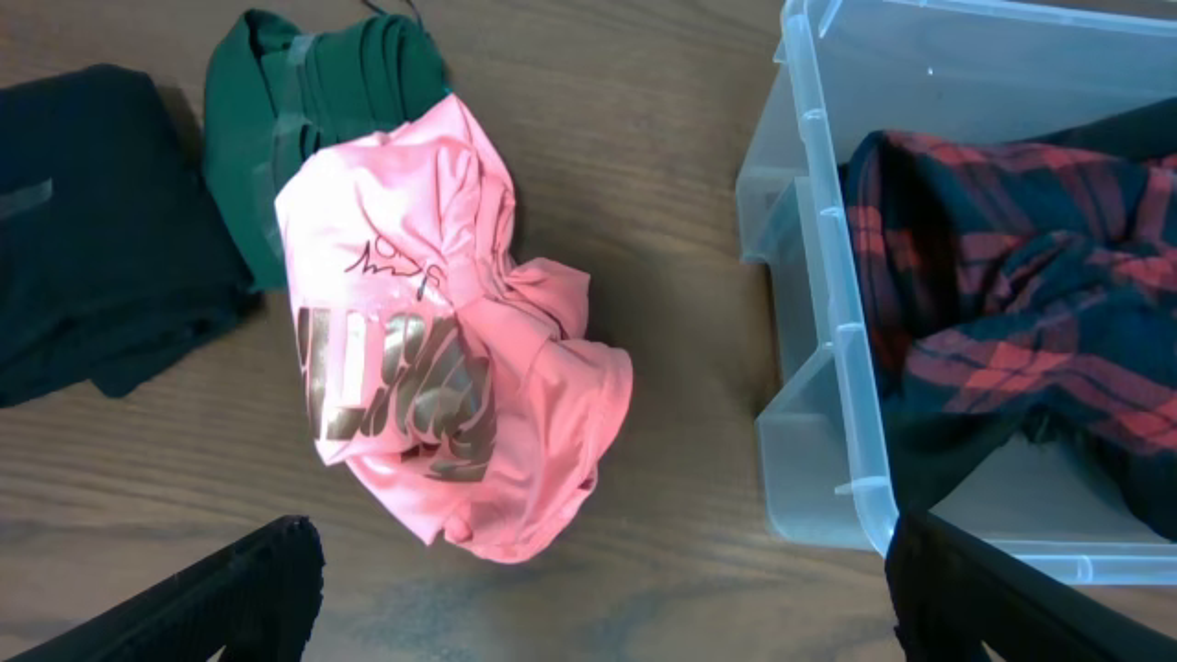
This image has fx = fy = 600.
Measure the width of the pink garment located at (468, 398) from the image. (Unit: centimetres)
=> In reality, the pink garment located at (468, 398) is 15.6 centimeters wide.
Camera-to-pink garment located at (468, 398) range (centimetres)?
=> The distance from the camera to the pink garment located at (468, 398) comes out to 26.3 centimeters.
